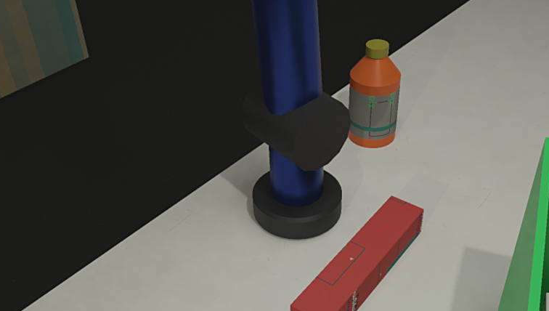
[request] how far apart the box at x=356, y=269 and pixel x=35, y=280
Tell me briefly.
[reply] The real-world distance between the box at x=356, y=269 and pixel x=35, y=280 is approximately 1.121 metres.
[request] Need to know how much deeper the bottle at x=374, y=97 is than the box at x=356, y=269. Tell me briefly.
[reply] The depth of the bottle at x=374, y=97 exceeds that of the box at x=356, y=269 by 0.183 metres.
[request] Distance from camera to pixel x=184, y=114: does it exceed 1 metre?
[reply] yes
[request] Pixel x=314, y=217 is how far from the camera? Tell me briefly.
[reply] From the lens, pixel x=314, y=217 is about 0.736 metres away.
[request] Depth estimate for pixel x=382, y=243, please. Tell me briefly.
[reply] Pixel x=382, y=243 sits 0.690 metres from the camera.
[request] How far are the bottle at x=374, y=97 and pixel x=382, y=243 from each other? Tell me briefly.
[reply] The segment joining the bottle at x=374, y=97 and pixel x=382, y=243 has a length of 0.233 metres.
[request] What's the range from the camera to pixel x=404, y=245? Tell me briefly.
[reply] Pixel x=404, y=245 appears at a camera distance of 0.719 metres.
[request] What's the distance from my viewpoint to pixel x=292, y=237? Tell me briefly.
[reply] Pixel x=292, y=237 has a depth from the camera of 0.748 metres.
